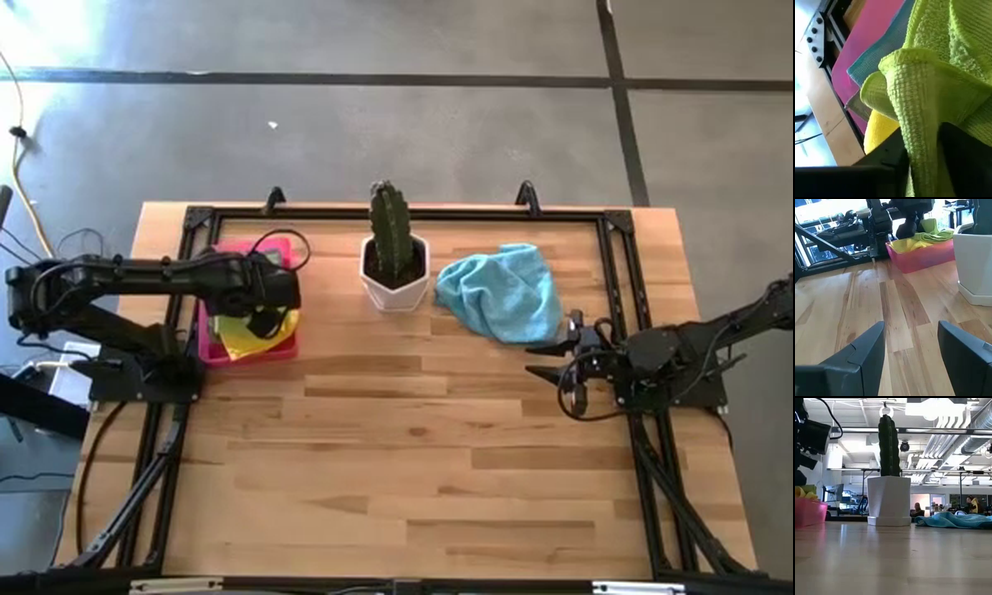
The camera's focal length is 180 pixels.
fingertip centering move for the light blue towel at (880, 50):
left: 4.3cm, up: 4.2cm
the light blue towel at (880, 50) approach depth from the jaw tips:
8.3cm
